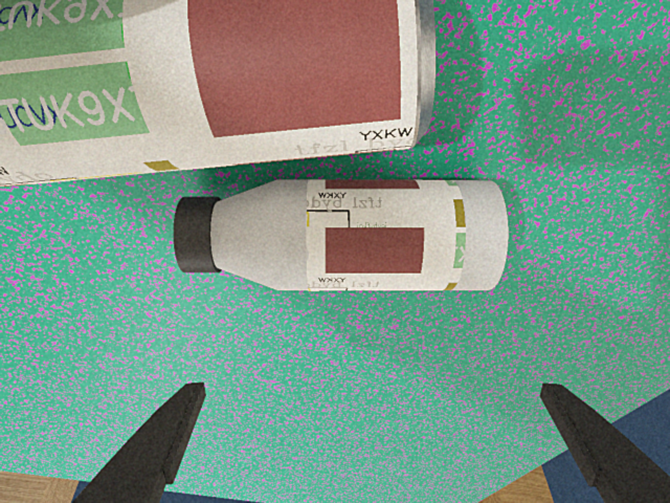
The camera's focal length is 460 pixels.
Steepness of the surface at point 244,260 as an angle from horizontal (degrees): 22
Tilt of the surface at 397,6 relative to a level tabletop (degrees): 43
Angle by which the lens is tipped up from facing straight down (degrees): 43
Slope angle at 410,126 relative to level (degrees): 22
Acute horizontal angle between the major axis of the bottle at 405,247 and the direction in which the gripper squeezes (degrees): 2
